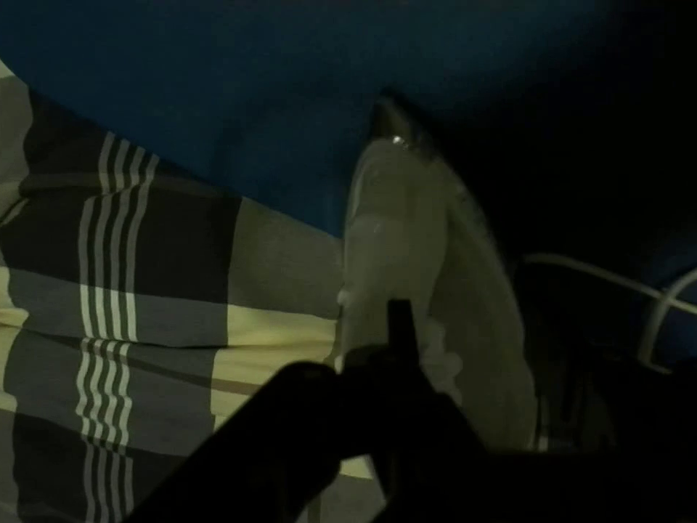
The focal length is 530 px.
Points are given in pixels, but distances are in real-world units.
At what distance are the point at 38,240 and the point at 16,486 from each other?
20.3 cm

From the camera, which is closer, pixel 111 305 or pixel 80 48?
pixel 80 48

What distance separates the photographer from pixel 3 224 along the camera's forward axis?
1.226 ft

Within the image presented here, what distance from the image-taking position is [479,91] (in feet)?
0.994

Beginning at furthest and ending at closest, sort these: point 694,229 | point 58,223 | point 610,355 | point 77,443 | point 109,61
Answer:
point 77,443, point 58,223, point 109,61, point 694,229, point 610,355

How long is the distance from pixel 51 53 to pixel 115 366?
0.207m

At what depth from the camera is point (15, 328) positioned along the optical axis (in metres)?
0.403

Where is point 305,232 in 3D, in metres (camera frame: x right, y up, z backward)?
(-0.027, 0.019, -0.344)

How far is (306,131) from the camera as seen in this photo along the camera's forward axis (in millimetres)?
325

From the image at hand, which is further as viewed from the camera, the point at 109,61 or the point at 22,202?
the point at 22,202

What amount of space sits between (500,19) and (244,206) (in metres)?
0.189

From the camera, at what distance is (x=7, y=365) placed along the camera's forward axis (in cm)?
40.5

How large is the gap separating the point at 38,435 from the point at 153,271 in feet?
0.568

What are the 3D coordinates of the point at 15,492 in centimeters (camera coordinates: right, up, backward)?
(-25.6, -17.9, -42.5)

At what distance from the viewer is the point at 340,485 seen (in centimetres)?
38.9

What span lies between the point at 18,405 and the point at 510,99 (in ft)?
1.340

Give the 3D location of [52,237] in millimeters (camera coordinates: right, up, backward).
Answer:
(-193, 15, -360)

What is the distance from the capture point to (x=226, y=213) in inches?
13.71

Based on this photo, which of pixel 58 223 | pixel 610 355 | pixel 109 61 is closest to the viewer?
pixel 610 355

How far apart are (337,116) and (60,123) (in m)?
0.185

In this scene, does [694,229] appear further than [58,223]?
No

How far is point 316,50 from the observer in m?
0.311

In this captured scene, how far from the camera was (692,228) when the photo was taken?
30.5 cm
